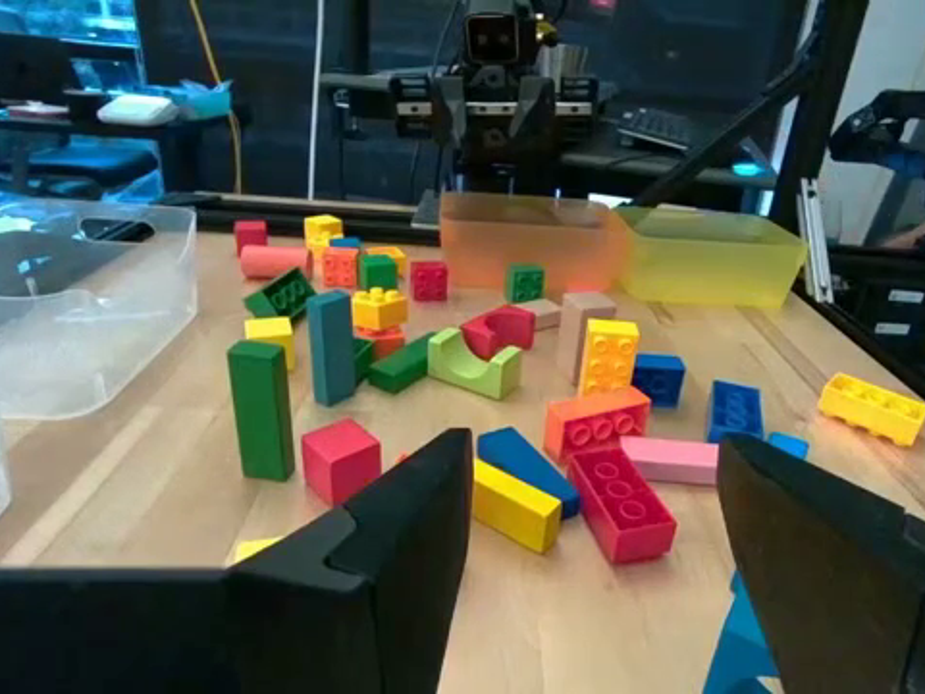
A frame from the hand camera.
With only rightward moves allowed in the camera's view, which of the blue block at pixel (503, 450) or the green block at pixel (255, 357) should be moved to close the gap between them?
the green block
If sunlight bounced off a mirror at the blue block at pixel (503, 450) and landed on the green block at pixel (255, 357), which way in the frame would the reflected light travel, left or right?
left
